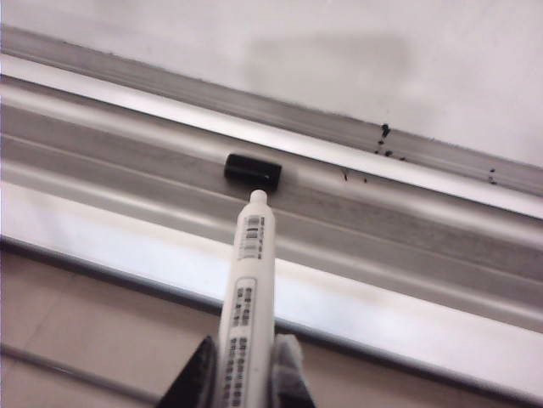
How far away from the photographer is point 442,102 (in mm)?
198

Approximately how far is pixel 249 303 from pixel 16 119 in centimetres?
21.3

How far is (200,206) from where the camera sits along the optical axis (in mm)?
210

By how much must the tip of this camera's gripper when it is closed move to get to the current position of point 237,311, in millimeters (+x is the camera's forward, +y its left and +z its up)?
(8, 2, 8)

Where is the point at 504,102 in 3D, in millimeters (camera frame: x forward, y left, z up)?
(190, -112, 49)

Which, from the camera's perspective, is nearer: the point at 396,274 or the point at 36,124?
the point at 396,274

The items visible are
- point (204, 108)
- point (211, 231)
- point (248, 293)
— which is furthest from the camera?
point (204, 108)

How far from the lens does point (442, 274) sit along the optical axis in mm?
196

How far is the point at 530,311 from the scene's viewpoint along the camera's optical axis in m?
0.188

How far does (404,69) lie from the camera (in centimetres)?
19.0

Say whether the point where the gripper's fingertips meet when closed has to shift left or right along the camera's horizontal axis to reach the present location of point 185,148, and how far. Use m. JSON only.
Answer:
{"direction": "left", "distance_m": 0.046}

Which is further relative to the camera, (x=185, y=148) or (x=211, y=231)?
(x=185, y=148)

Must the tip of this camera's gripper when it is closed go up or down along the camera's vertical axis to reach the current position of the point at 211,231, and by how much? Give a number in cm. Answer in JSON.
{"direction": "up", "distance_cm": 2.2}

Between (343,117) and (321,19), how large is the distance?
5.5cm

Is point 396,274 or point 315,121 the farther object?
point 315,121

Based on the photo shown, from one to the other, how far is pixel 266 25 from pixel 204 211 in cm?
9.9

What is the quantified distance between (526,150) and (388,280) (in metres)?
0.102

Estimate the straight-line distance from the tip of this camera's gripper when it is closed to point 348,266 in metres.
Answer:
0.113

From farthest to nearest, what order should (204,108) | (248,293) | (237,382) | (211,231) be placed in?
(204,108), (211,231), (248,293), (237,382)

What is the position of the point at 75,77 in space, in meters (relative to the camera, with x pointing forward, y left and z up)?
(0.237, 0.123, 0.076)

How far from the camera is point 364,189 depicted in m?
0.226

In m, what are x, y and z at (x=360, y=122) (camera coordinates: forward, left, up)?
(0.218, -0.047, 0.045)

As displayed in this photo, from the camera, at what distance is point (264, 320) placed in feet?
0.338

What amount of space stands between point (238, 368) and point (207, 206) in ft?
0.430

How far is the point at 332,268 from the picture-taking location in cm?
20.2

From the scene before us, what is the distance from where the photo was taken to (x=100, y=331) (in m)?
0.542

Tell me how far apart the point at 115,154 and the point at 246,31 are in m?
0.103
